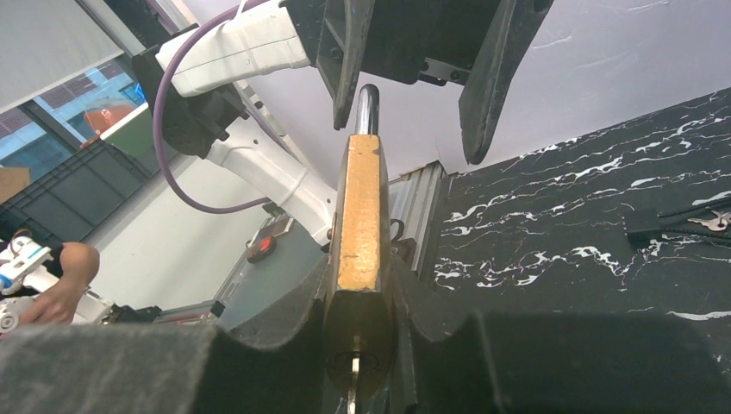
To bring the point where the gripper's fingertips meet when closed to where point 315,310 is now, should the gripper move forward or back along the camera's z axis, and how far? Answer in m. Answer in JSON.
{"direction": "back", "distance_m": 0.060}

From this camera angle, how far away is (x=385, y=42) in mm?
213

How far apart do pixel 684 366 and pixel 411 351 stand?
53 millimetres

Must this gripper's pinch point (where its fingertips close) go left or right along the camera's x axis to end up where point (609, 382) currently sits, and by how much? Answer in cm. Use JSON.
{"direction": "right", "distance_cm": 2.2}

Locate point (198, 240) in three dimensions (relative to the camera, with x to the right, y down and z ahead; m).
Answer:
(-1.055, 0.185, 2.348)

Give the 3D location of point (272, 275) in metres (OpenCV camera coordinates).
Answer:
(-0.210, 0.146, 0.842)

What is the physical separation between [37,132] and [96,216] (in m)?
0.613

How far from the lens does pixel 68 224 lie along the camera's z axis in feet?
6.220

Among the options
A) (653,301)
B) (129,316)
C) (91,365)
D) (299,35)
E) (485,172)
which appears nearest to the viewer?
(91,365)

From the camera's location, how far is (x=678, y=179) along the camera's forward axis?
1.453 feet

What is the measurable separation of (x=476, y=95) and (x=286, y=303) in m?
0.139

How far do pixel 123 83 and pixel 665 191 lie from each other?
2945 millimetres

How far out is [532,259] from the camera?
480mm

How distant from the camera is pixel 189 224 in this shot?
2.335m

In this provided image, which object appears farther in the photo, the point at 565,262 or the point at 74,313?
the point at 74,313

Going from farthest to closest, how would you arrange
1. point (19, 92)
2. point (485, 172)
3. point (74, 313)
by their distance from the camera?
1. point (19, 92)
2. point (74, 313)
3. point (485, 172)

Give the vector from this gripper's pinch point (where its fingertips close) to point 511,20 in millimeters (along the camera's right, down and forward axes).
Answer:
(67, -104, 16)

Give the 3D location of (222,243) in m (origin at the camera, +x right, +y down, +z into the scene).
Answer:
(-0.944, 0.216, 2.458)

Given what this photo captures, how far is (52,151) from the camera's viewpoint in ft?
6.858

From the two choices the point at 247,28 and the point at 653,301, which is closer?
the point at 247,28

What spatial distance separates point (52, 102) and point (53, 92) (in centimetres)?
6.2

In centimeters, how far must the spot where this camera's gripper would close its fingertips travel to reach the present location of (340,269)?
7.5

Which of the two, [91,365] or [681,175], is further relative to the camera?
[681,175]

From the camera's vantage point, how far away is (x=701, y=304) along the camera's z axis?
0.337 m

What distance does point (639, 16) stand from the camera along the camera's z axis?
52.9 cm

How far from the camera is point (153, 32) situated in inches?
28.49

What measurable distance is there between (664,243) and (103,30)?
3.141 m
